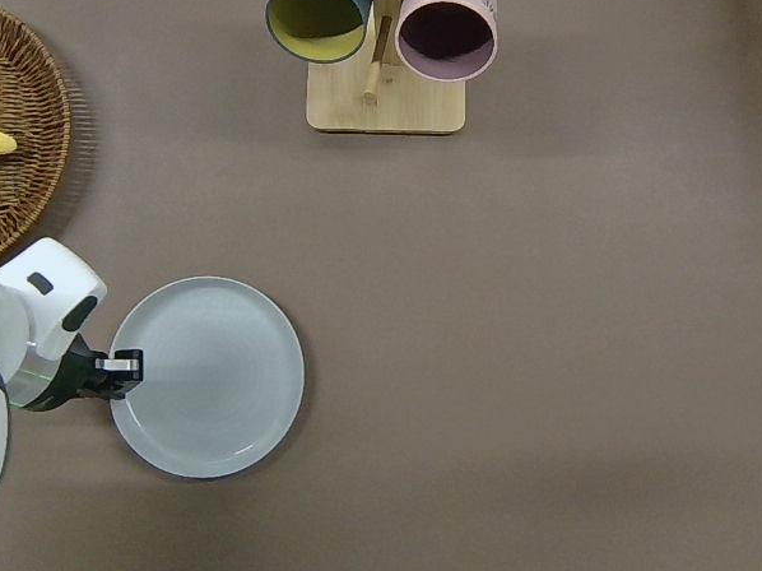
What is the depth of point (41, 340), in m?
0.627
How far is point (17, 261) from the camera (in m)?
0.657
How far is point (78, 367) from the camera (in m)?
0.694
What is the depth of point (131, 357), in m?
0.748
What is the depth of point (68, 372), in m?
0.683
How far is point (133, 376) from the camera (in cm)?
74.2
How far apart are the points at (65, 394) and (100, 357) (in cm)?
4.8
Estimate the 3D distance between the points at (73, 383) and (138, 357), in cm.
6.7
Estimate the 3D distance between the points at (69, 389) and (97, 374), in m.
0.035
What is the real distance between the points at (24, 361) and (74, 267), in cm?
7.8
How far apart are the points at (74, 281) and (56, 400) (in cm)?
10.7
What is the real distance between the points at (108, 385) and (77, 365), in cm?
9.9
